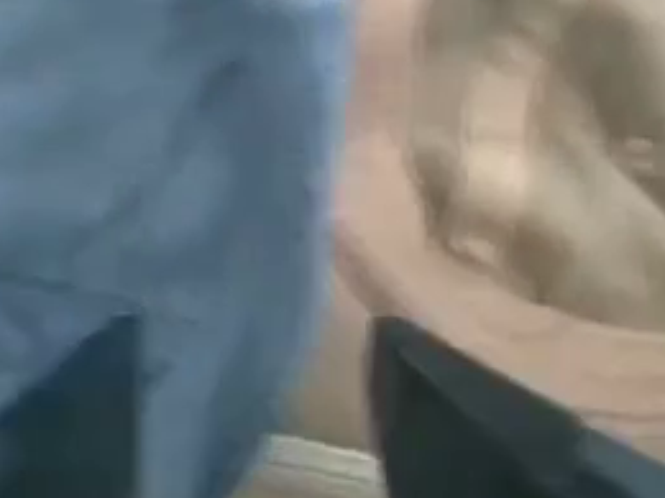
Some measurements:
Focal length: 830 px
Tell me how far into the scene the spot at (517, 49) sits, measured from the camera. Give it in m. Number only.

0.209

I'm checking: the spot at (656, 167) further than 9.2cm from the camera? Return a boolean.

true

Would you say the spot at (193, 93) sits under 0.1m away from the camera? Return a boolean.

false

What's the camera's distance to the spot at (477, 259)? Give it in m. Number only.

0.206

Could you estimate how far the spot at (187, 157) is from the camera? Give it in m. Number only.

0.128

